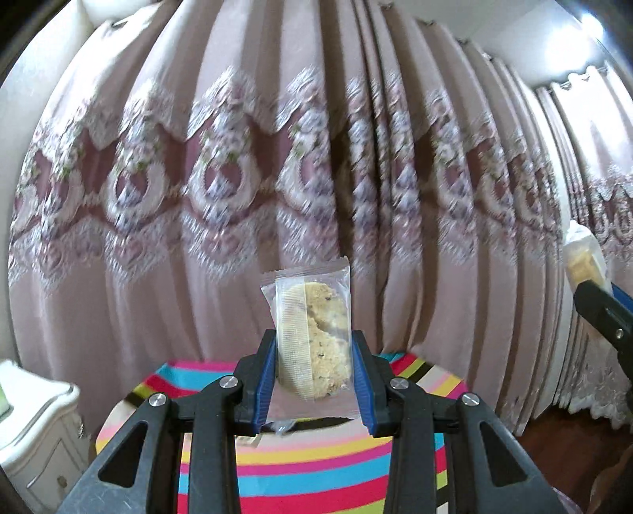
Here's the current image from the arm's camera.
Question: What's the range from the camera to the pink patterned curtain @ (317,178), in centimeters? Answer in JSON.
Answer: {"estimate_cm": 61.0}

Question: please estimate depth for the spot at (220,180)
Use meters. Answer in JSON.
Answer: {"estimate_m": 0.585}

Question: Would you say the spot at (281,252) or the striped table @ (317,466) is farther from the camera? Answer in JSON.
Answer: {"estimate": "spot at (281,252)"}

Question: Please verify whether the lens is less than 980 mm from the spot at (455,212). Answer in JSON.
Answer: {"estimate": true}

